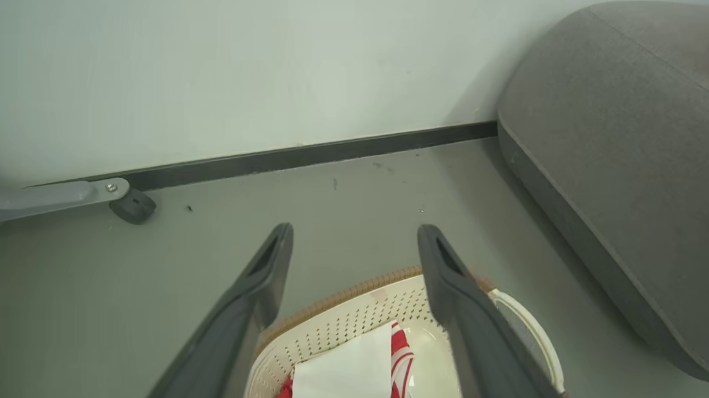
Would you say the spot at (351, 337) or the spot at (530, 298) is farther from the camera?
The spot at (530, 298).
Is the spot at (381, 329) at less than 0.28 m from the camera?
No.
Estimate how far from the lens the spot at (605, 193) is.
0.431 m.
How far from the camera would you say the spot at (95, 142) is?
0.450 m.
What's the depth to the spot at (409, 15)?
0.460 m.
